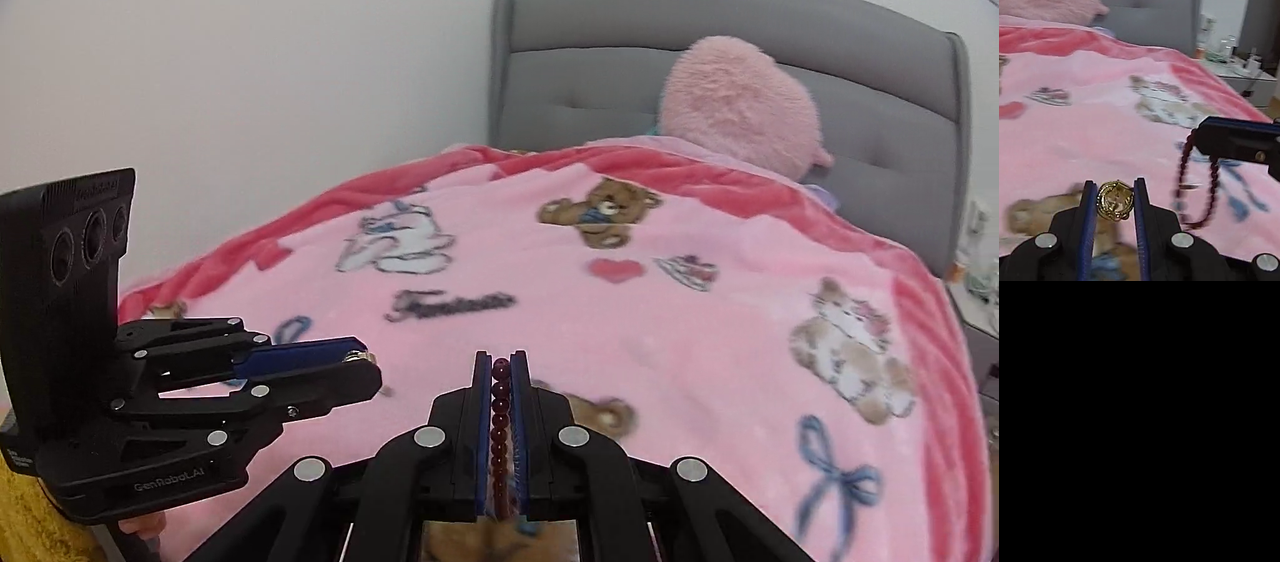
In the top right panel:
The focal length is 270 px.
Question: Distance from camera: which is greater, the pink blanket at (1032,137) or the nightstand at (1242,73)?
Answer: nightstand

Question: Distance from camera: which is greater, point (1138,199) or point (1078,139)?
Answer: point (1078,139)

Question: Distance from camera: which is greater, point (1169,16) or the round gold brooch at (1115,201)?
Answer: point (1169,16)

